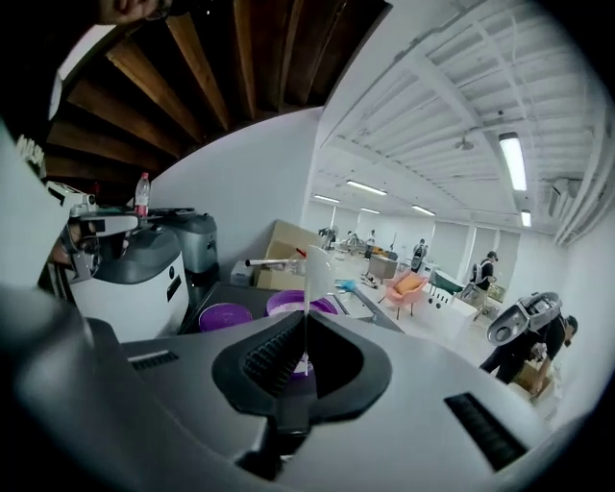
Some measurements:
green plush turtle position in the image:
no green plush turtle in this image
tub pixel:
287,302
